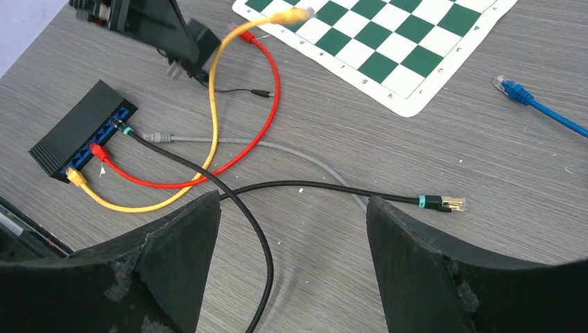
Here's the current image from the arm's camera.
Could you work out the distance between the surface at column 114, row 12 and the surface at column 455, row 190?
0.347 m or so.
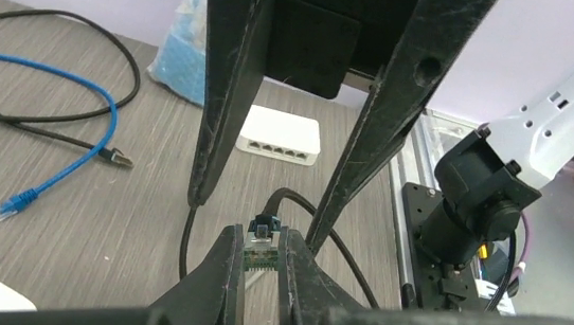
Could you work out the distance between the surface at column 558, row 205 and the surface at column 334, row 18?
0.652 m or so.
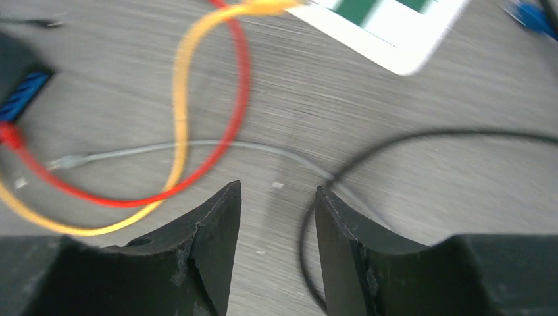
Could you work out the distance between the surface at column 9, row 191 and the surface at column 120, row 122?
0.146 m or so.
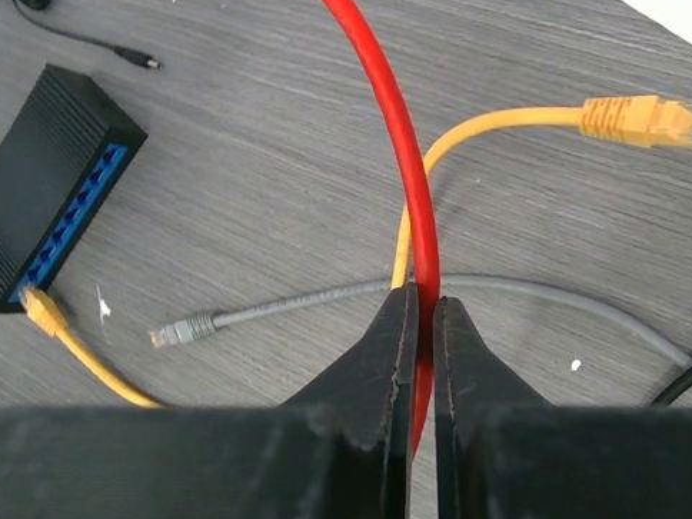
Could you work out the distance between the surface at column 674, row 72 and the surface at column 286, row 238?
0.207 m or so.
